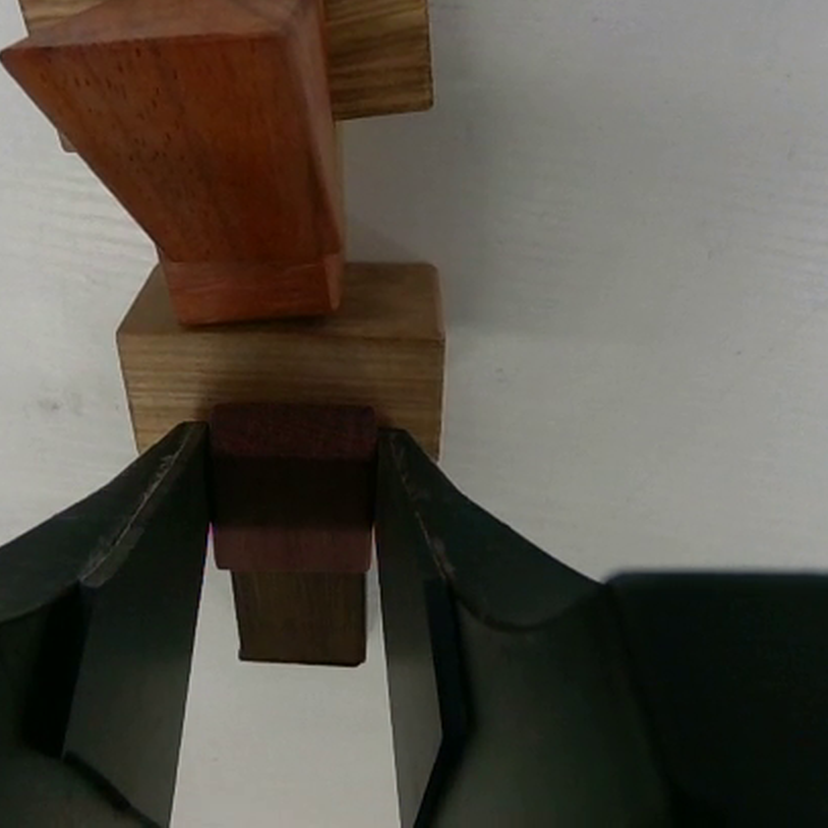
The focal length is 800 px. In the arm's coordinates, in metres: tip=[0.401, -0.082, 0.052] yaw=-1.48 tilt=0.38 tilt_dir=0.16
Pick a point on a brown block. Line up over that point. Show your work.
Brown block: pixel (375, 355)
Where the gripper would land: (294, 443)
Error right in the picture ≈ 0.015 m
Error up in the picture ≈ 0.018 m
Picture right, in the arm's axes = (cos(yaw), sin(yaw)) = (cos(-1.48), sin(-1.48)) = (0.091, -0.996)
Picture up, in the arm's axes = (-sin(yaw), cos(yaw)) = (0.996, 0.091)
Move = error right · picture right + error up · picture up = 0.015 · (0.091, -0.996) + 0.018 · (0.996, 0.091) = (0.019, -0.013) m
Target = tip + move = (0.401, -0.082) + (0.019, -0.013) = (0.420, -0.095) m
Distance to move = √(0.019² + (-0.013)²) = 0.023 m
Lined up before moving (within 0.02 m)? 0.023 ≥ 0.02, so no
